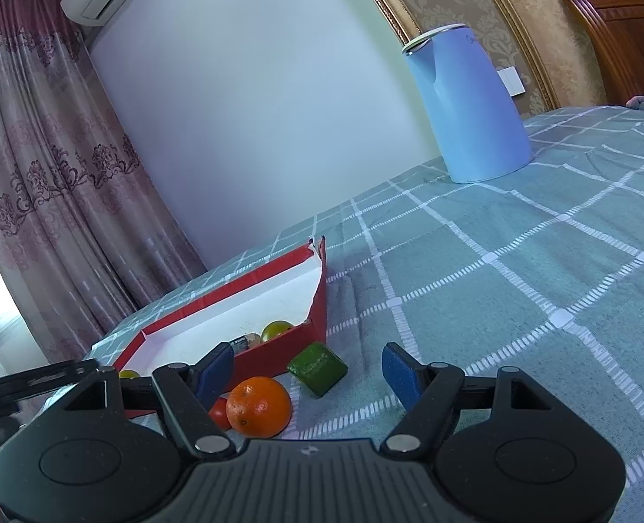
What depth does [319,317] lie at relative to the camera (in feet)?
0.851

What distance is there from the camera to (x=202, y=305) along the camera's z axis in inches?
17.24

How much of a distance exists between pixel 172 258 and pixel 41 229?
0.647 m

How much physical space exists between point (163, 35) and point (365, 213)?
127.9cm

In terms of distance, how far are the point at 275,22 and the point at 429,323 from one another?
1198 millimetres

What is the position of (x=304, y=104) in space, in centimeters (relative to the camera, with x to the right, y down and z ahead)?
(-5.7, -56.6, 107.3)

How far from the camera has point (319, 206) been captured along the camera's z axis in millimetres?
1236

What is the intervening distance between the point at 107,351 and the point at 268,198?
2.835ft

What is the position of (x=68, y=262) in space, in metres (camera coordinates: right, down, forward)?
(-0.876, -0.005, 0.881)

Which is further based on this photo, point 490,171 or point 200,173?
point 200,173

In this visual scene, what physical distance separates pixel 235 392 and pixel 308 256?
23.5 centimetres

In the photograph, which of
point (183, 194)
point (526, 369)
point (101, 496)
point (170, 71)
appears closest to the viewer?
point (101, 496)

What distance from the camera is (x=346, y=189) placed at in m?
1.182

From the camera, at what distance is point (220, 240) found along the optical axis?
142.0 cm

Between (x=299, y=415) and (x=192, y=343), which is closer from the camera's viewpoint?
(x=299, y=415)

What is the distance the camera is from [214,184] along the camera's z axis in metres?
1.303

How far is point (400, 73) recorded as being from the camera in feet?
3.081

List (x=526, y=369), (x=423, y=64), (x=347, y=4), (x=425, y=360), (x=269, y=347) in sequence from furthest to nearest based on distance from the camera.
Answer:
(x=347, y=4) > (x=423, y=64) > (x=269, y=347) > (x=425, y=360) > (x=526, y=369)

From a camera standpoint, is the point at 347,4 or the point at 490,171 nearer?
the point at 490,171

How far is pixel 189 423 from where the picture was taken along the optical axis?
0.199ft

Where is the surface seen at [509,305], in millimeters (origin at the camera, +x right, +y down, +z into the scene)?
(123, 28, 187)

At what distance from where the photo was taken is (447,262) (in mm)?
278

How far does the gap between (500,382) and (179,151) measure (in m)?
1.460
